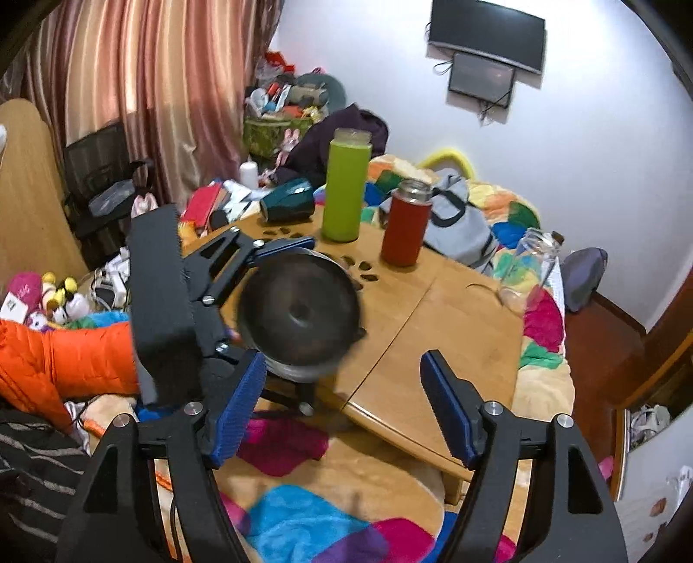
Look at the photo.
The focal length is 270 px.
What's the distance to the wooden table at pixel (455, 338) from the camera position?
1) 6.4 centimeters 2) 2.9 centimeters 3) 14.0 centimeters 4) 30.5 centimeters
4
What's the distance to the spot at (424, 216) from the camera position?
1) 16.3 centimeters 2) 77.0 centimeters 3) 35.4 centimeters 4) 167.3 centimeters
3
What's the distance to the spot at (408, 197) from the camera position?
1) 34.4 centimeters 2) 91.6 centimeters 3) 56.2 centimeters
1
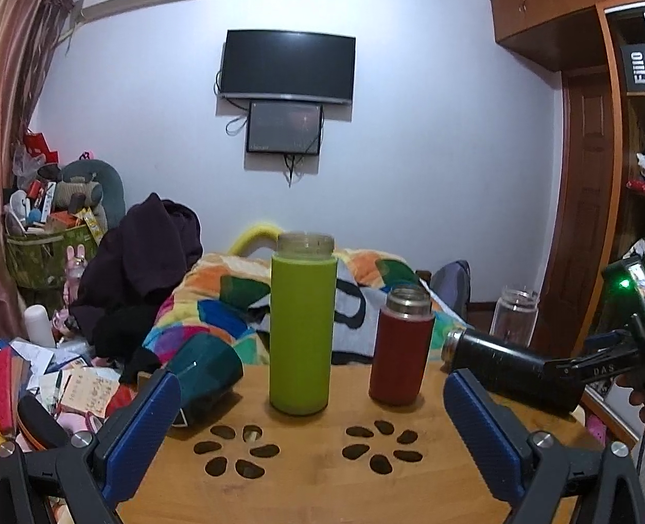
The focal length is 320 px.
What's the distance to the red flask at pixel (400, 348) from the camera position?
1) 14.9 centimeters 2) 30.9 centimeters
2
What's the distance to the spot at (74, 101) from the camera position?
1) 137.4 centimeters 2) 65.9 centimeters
1
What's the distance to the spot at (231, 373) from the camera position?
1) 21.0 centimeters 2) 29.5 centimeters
2
